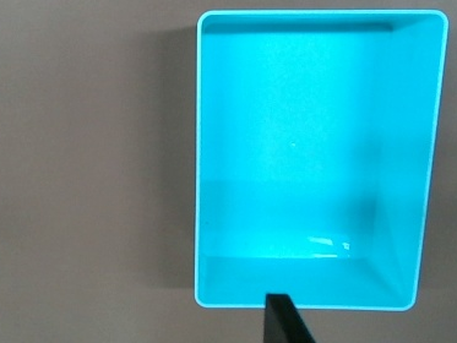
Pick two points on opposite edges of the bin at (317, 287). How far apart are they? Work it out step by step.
True size ≈ 24.6 cm
Edge pixels: (197, 158), (432, 160)
Size in pixels = √((432 - 197)² + (160 - 158)²) = 235 px
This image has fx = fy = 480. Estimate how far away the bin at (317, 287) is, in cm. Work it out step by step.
Distance from the camera = focal length · true size / size in pixels = 480 · 24.6 / 235 = 50.2 cm
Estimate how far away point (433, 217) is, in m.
0.565
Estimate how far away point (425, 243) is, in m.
0.571
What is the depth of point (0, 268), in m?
0.608
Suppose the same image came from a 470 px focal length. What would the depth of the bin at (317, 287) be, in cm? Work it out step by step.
Distance from the camera = focal length · true size / size in pixels = 470 · 24.6 / 235 = 49.2 cm
